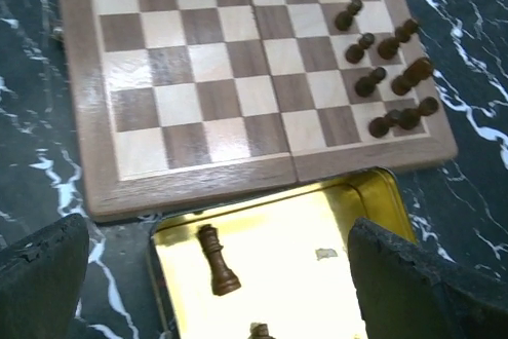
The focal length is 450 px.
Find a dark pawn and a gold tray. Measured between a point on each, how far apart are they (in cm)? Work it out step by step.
Dark pawn: at (357, 49), depth ≈ 34.6 cm
Gold tray: at (284, 229), depth ≈ 32.6 cm
Gap across the image ≈ 15.0 cm
Depth gap = 34.6 - 32.6 = 2.0 cm
Total distance = √(gap across the image² + depth gap²) = √(15.0² + 2.0²) = 15.1 cm
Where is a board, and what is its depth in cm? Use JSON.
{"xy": [221, 112], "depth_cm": 31.7}
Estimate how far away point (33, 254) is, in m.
0.11
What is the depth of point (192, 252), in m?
0.31
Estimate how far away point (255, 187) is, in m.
0.31
